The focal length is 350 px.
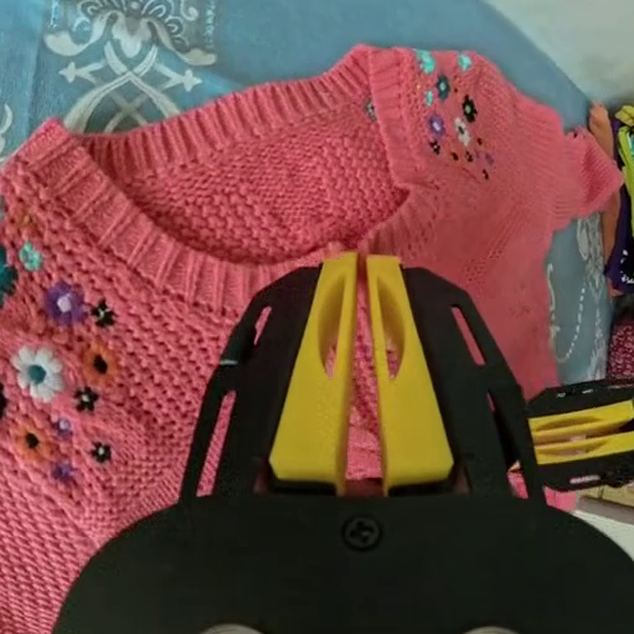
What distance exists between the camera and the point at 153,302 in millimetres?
170

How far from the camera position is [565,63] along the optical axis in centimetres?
42.7

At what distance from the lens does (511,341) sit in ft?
1.08

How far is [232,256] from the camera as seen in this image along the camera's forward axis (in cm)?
19.3

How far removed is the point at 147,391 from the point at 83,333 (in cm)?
4.4

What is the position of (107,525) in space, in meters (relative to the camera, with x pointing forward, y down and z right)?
(0.160, 0.119, -0.120)

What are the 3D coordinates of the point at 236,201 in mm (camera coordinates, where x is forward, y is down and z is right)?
(189, -64, -47)

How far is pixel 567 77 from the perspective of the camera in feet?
1.52

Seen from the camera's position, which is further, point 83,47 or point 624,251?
point 624,251

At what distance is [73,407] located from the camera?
5.92 inches

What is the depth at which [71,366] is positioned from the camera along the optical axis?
149 millimetres

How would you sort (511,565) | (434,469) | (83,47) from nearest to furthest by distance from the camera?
1. (511,565)
2. (434,469)
3. (83,47)

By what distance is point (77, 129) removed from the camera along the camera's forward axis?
0.14m

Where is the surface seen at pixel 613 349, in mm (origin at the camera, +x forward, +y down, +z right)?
(631, 100, 688)

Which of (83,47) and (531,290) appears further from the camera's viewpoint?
(531,290)

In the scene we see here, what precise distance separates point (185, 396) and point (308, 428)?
13.3 centimetres

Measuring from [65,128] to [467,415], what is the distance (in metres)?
0.19

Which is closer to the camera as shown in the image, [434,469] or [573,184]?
[434,469]

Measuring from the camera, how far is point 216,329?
0.19 metres

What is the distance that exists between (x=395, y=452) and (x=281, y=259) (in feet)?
0.51

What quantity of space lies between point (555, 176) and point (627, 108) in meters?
0.49

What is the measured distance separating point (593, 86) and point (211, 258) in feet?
2.76

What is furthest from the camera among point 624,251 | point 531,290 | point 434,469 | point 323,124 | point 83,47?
point 624,251
